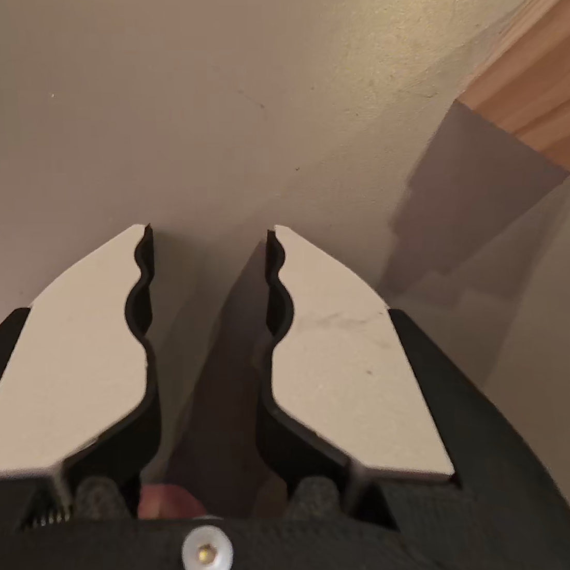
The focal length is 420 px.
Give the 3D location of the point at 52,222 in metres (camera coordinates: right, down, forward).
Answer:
(-0.082, -0.022, 0.133)

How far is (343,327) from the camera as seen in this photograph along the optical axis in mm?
92

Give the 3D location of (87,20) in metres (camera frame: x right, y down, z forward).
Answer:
(-0.076, -0.102, 0.143)

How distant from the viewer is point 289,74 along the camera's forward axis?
157 mm

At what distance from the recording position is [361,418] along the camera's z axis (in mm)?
74

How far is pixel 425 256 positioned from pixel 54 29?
161 millimetres

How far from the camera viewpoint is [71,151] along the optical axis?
137mm

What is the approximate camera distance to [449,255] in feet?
0.524

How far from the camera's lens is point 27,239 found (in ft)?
0.427

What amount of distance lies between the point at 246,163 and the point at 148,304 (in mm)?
73

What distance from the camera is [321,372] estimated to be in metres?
0.080

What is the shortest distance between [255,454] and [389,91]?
0.139 metres

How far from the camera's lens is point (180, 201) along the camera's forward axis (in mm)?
143

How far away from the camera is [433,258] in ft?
0.520

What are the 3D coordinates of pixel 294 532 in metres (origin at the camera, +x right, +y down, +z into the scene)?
(0.000, 0.030, 0.054)
